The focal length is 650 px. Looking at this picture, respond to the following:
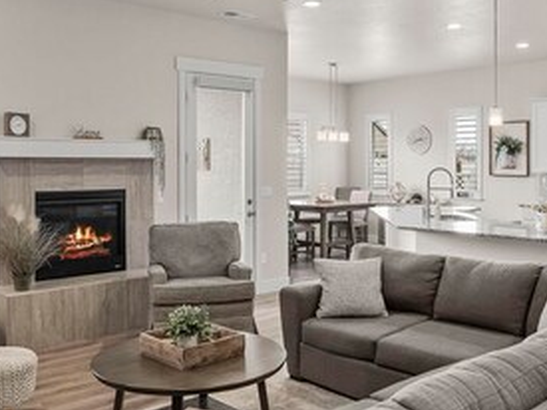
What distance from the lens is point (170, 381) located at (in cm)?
288

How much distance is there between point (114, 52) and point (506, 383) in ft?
15.8

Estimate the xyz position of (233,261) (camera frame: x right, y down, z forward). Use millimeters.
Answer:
(-336, 482, 5528)

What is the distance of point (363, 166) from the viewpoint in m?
11.2

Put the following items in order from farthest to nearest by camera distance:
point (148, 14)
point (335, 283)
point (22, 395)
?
point (148, 14) → point (335, 283) → point (22, 395)

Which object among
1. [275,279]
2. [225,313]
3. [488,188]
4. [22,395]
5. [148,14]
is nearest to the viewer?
[22,395]

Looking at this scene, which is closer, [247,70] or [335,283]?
[335,283]

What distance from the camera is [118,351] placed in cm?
334

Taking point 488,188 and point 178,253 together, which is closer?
point 178,253

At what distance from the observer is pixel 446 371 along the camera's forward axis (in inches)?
73.7

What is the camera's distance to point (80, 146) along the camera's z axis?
5.47 m

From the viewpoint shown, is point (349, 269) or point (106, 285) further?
point (106, 285)

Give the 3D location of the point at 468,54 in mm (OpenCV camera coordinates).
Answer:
(2491, -1915, 8355)

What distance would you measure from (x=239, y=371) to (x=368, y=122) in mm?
8515

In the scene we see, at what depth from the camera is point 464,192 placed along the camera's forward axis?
9.65 metres

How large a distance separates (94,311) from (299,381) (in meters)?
2.03

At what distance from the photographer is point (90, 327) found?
5.29 meters

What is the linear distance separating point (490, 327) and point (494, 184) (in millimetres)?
5969

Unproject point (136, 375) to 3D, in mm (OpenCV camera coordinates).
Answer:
(-623, 774, 2964)

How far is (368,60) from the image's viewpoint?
8834 millimetres

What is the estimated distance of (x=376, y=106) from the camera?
429 inches

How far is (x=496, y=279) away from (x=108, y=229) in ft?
11.2

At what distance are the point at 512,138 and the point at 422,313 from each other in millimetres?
5674
